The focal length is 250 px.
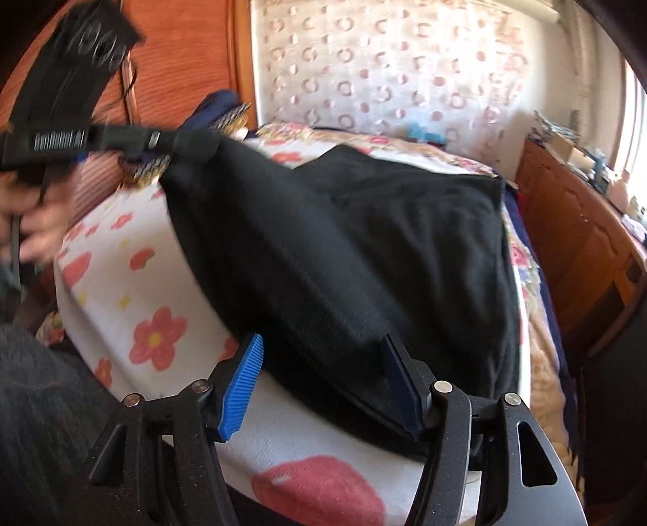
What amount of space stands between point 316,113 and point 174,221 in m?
2.247

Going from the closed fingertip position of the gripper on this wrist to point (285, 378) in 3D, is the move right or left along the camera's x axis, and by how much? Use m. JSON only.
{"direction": "left", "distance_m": 0.021}

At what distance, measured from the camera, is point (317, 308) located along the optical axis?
108 mm

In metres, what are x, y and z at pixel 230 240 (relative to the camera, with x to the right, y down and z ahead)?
(-0.046, -0.018, 0.117)

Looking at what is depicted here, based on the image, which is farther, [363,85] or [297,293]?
[363,85]

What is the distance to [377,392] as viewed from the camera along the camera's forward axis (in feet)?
0.339

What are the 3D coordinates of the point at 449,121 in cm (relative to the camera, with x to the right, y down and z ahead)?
(98.7, -122.3, 149.8)

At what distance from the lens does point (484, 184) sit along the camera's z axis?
0.705 ft

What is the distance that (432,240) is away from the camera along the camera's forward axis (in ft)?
0.528

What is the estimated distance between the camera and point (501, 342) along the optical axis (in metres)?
0.105

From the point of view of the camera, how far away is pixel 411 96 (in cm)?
149.5

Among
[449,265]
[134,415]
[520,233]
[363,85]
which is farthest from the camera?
[363,85]

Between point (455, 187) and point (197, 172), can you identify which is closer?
point (197, 172)

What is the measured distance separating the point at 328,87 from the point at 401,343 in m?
2.248

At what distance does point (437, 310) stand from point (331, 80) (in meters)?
2.209

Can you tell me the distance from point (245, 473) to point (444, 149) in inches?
78.30

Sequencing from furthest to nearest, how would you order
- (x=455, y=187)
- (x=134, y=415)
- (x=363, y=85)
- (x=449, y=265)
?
1. (x=363, y=85)
2. (x=455, y=187)
3. (x=449, y=265)
4. (x=134, y=415)

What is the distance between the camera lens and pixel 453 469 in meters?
0.039

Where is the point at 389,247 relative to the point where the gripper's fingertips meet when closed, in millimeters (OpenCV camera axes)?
(41, -56, 30)

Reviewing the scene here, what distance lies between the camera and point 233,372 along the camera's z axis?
7.9 cm

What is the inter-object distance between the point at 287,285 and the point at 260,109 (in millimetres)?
2578

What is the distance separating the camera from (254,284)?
0.112 meters

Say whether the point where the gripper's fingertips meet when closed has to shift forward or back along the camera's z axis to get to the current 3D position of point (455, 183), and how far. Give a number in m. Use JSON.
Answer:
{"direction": "forward", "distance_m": 0.090}

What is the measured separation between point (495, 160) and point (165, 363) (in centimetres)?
227.7

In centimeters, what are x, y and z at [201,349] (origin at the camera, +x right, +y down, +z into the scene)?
(-7.9, 4.7, 14.2)

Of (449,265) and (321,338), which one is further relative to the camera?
(449,265)

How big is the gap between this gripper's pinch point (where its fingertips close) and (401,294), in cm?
5.2
